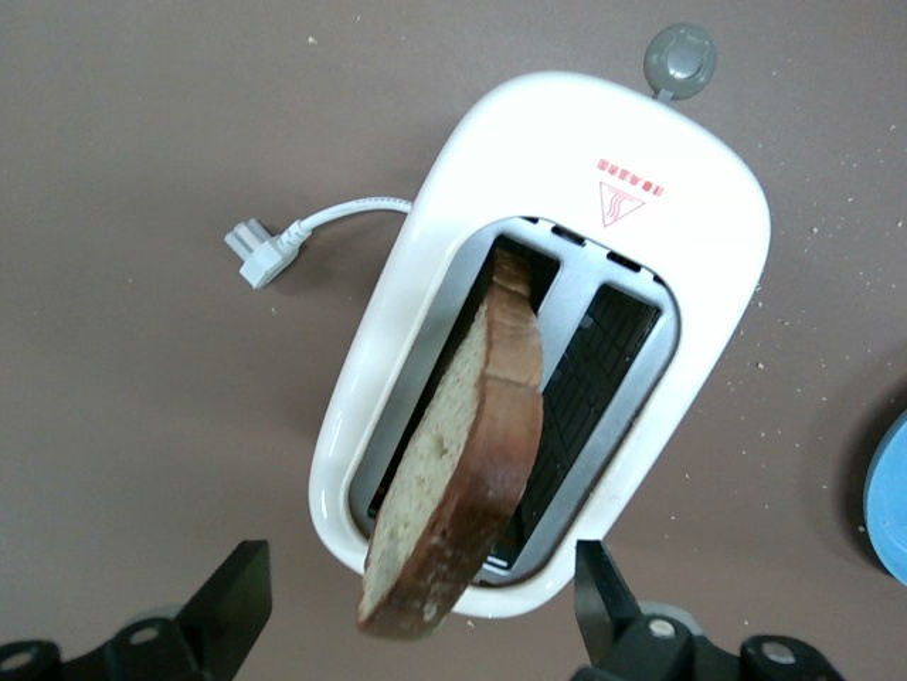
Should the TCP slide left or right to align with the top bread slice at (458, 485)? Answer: I'm going with right.
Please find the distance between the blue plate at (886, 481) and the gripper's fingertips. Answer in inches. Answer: Around 14.8 in, I'd say.
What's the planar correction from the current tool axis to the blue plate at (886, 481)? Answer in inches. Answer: Move the gripper 12.1 in right and 2.0 in down.
